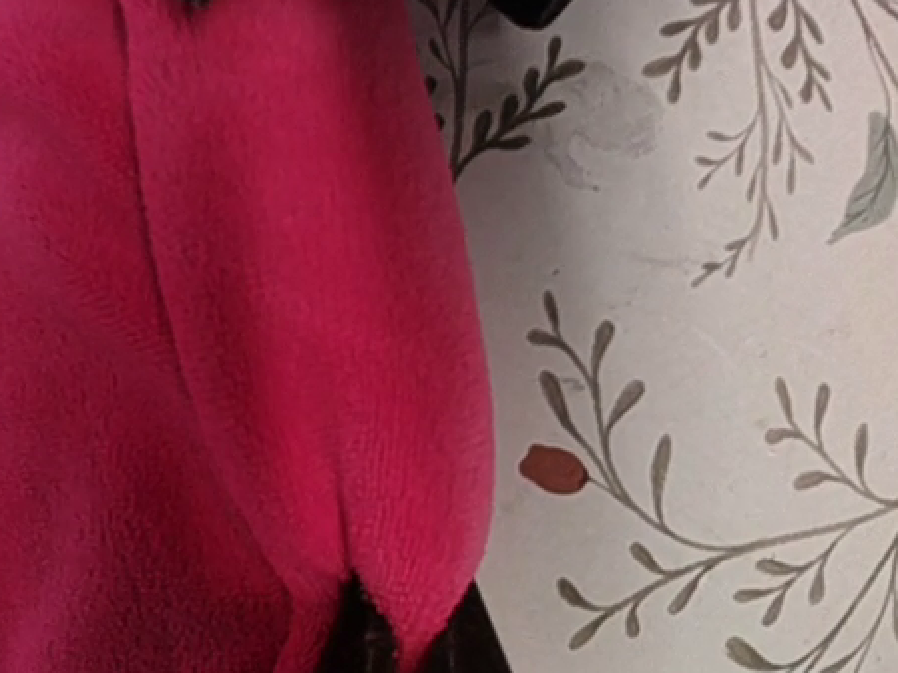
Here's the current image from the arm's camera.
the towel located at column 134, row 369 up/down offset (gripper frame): Up by 0.029 meters.
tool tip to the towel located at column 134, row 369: 0.055 meters.
